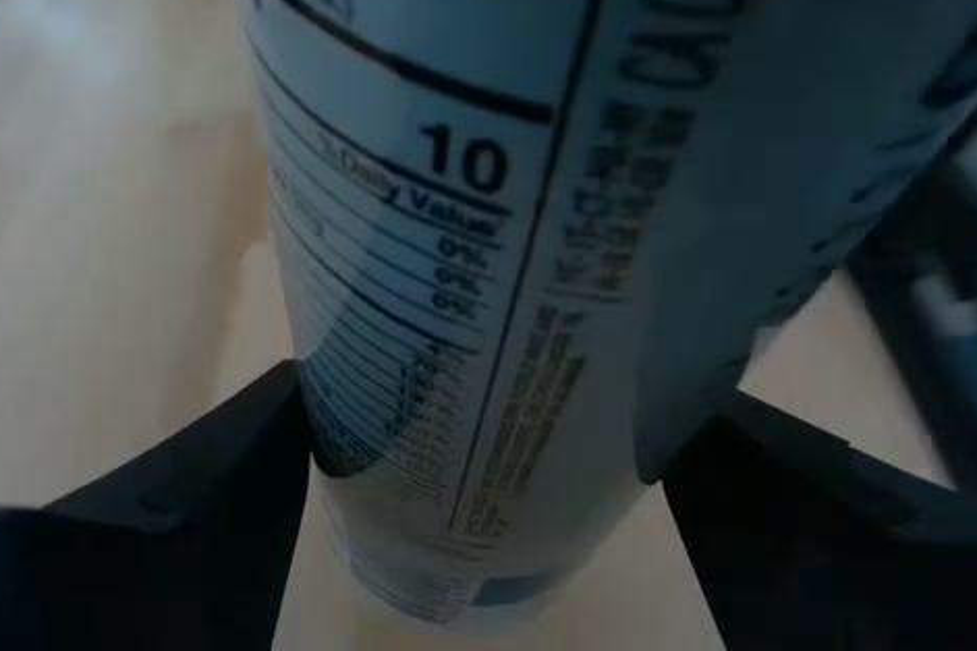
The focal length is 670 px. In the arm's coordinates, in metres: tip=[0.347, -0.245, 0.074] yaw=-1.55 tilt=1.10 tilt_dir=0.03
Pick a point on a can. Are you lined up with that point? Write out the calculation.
Can: at (610, 104)
Spot straight below the gripper: (485, 577)
Error right in the picture ≈ 0.003 m
Error up in the picture ≈ -0.024 m, ignoring height (the point only appears above the landing spot because of the viewpoint)
Picture right, in the arm's axes = (cos(yaw), sin(yaw)) = (cos(-1.55), sin(-1.55)) = (0.021, -1.000)
Picture up, in the arm's axes = (-sin(yaw), cos(yaw)) = (1.000, 0.021)
Move = error right · picture right + error up · picture up = 0.003 · (0.021, -1.000) + (-0.024) · (1.000, 0.021) = (-0.024, -0.004) m
Goal = tip + move = (0.347, -0.245) + (-0.024, -0.004) = (0.323, -0.249) m
Length of the move = √((-0.024)² + (-0.004)²) = 0.024 m
Lined up (within 0.02 m)? 0.024 ≥ 0.02, so no
